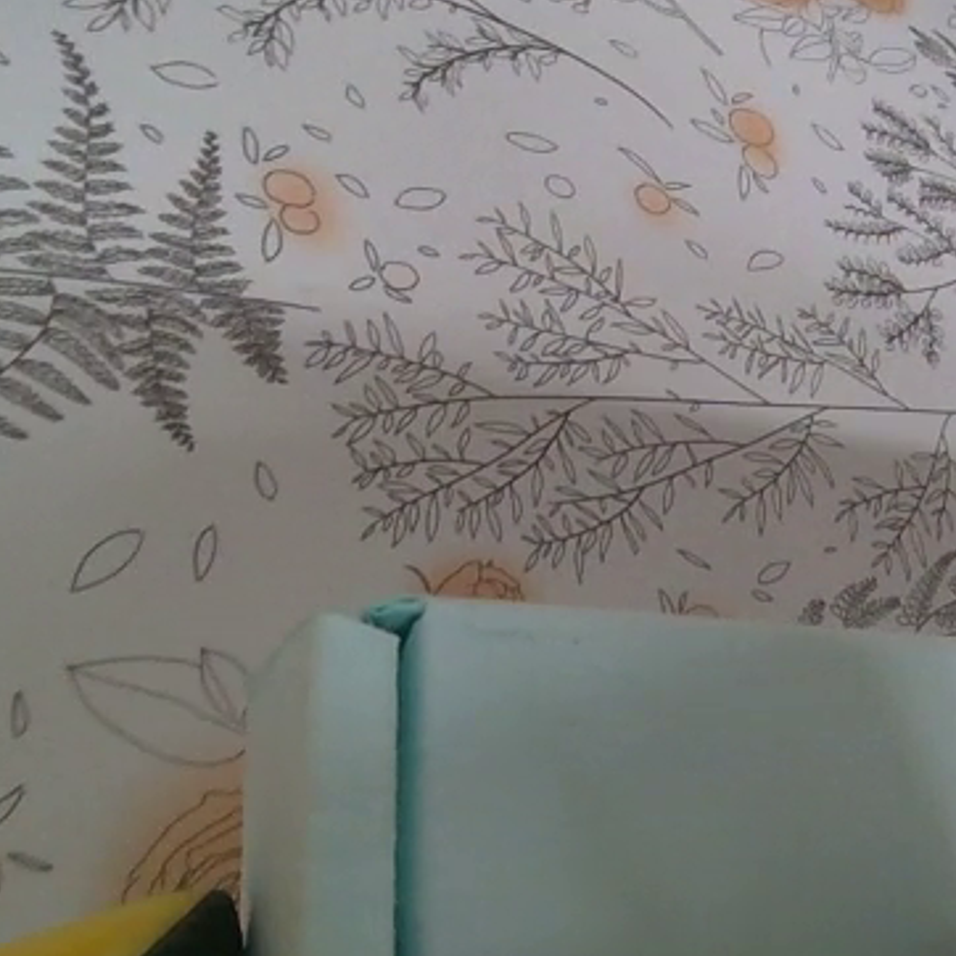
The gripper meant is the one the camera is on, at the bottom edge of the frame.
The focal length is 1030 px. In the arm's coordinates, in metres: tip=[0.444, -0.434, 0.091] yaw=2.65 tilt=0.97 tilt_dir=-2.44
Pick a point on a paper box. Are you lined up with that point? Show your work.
Paper box: at (635, 904)
Spot straight below the gripper: (630, 940)
Offset right in the image ≈ -0.004 m
Offset up in the image ≈ 0.003 m
Image right, in the arm's axes = (cos(yaw), sin(yaw)) = (cos(2.65), sin(2.65)) = (-0.882, 0.472)
Image up, in the arm's axes = (-sin(yaw), cos(yaw)) = (-0.472, -0.882)
Move = offset right * image right + offset up * image up = -0.004 * (-0.882, 0.472) + 0.003 * (-0.472, -0.882) = (0.002, -0.005) m
Target = tip + move = (0.444, -0.434) + (0.002, -0.005) = (0.446, -0.439) m
Distance to move = sqrt(0.002^2 + (-0.005)^2) = 0.005 m
Lined up (within 0.02 m)? 0.005 < 0.02, so yes
